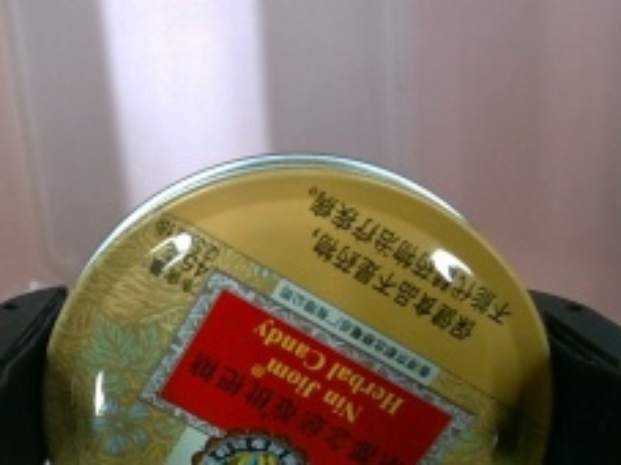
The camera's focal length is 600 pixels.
The real-world width of the red label is close to 0.5 in.
The real-world length of the red label comes to approximately 1.2 in.
The camera sees the red label at a depth of 2.7 in.
